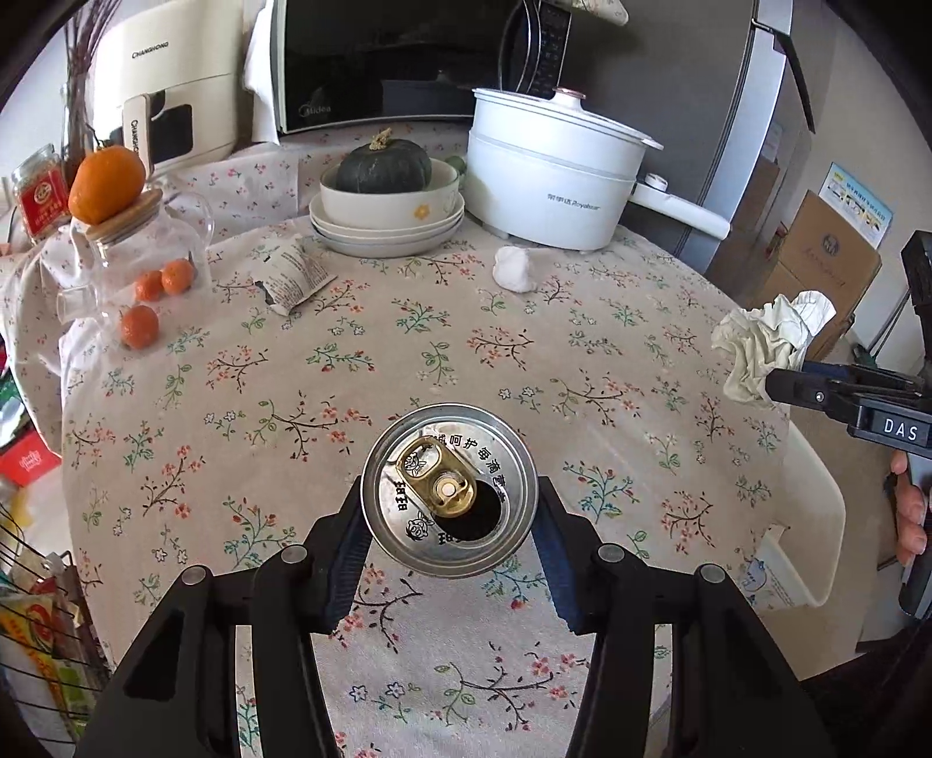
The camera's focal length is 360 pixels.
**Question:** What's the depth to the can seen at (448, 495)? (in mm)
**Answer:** ~89 mm

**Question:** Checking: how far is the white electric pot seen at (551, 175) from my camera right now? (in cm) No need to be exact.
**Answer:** ~32 cm

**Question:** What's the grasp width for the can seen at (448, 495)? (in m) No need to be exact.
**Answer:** ~0.05 m

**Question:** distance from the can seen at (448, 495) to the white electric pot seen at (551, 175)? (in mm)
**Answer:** ~360 mm

